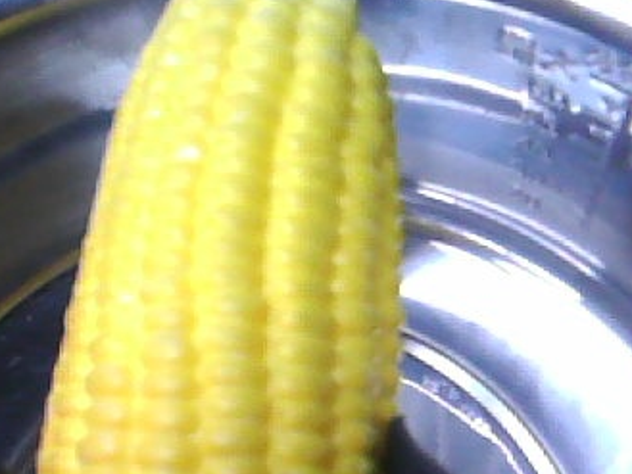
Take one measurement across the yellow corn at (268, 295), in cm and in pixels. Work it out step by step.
True span ~ 3.9 cm
Opposite edges: (72, 295), (398, 295)
Apparent span = 398 - 72 = 326 px
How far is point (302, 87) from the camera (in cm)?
11.3
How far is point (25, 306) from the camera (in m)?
0.201
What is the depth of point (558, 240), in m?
0.182
